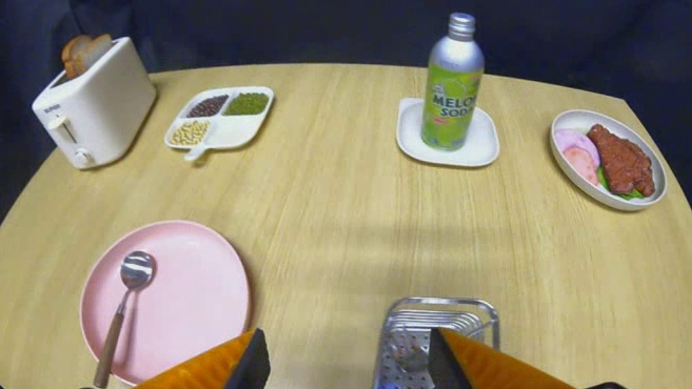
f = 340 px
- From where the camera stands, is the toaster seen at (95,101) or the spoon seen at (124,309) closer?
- the spoon
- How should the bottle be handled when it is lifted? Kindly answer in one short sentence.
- Grip it firmly around its body and keep it upright.
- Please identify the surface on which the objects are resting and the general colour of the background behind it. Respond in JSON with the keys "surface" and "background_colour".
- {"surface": "light wooden table", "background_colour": "dark"}
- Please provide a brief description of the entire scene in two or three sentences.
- Several food and kitchen items are arranged on a light wooden table, including a white toaster holding bread, a divided dish of beans or grains, a green and silver melon soda bottle on a white dish, and a bowl of food. A pink plate with a spoon on it lies at the left, and a perforated metal container is near the bottom. Two orange and black gripper fingers are visible at the lower edge.
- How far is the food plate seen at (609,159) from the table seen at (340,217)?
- ~0.379 m
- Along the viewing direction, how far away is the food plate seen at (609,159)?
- ~0.373 m
